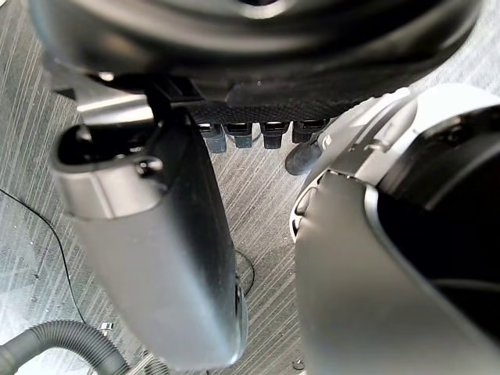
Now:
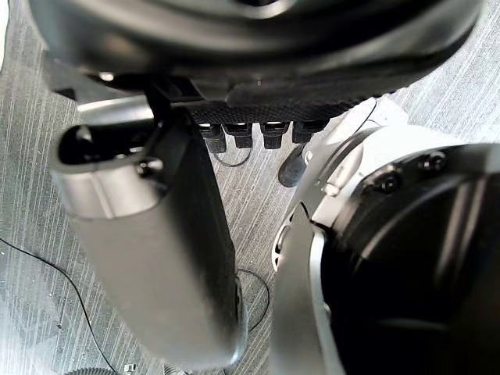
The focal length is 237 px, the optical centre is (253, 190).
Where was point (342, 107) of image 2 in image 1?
on the gripper
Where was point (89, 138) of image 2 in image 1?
on the gripper
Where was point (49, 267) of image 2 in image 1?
[33, 215]
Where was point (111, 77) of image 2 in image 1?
on the gripper
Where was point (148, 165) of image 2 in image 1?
on the gripper
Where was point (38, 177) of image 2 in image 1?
[33, 120]
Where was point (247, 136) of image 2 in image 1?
on the gripper
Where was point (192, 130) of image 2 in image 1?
on the gripper
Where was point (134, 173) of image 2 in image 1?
on the gripper
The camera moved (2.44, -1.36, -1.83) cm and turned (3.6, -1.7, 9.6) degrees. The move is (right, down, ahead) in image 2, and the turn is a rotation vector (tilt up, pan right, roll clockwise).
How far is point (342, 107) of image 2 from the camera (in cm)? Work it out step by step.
Same point in image 1: it moves with the camera, so can't triangulate
Depth by eye ≈ 8.4 cm
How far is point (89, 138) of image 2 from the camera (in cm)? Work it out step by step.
Same point in image 1: it moves with the camera, so can't triangulate
Depth by eye ≈ 4.7 cm
